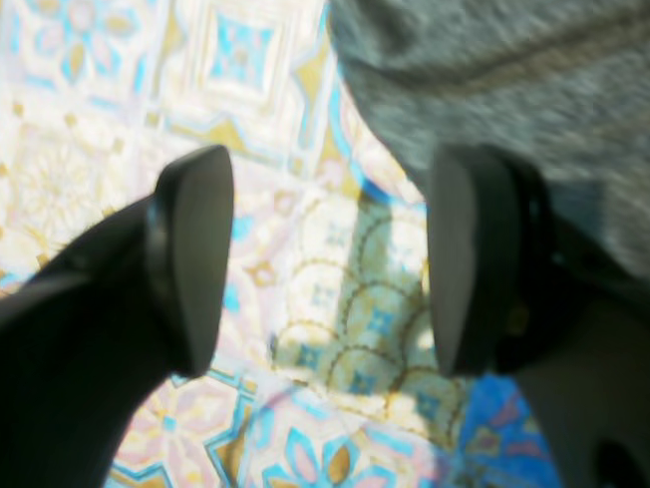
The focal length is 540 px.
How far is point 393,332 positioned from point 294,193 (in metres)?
0.075

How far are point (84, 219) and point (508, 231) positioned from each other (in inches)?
9.93

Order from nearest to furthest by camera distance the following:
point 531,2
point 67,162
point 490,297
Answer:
point 490,297, point 531,2, point 67,162

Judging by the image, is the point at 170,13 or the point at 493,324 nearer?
the point at 493,324

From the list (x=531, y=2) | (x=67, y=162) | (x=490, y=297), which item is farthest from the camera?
(x=67, y=162)

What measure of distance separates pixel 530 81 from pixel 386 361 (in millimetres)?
129

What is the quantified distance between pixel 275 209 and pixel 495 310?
17.2 centimetres

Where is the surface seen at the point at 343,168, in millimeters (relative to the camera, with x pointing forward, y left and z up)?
(232, -8, 33)

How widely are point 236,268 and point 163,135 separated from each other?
7.3 centimetres

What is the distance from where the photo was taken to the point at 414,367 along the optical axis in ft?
0.762

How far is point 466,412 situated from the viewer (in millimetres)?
227

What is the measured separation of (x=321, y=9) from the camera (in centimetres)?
22.6

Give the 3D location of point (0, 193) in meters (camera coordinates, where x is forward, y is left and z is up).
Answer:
(0.300, 0.176, 0.028)

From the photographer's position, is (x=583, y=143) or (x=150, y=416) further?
(x=150, y=416)

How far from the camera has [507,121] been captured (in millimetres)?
207

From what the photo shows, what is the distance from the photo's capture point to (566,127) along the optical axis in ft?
0.658

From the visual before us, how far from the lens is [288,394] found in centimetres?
25.5

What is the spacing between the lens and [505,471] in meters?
0.224

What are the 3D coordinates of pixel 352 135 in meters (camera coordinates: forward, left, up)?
(0.229, -0.012, 0.047)

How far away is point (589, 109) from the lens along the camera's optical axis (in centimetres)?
19.7

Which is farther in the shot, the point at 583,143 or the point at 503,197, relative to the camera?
the point at 583,143

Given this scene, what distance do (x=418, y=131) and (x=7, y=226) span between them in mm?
230

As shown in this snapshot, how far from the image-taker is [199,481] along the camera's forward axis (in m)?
0.278
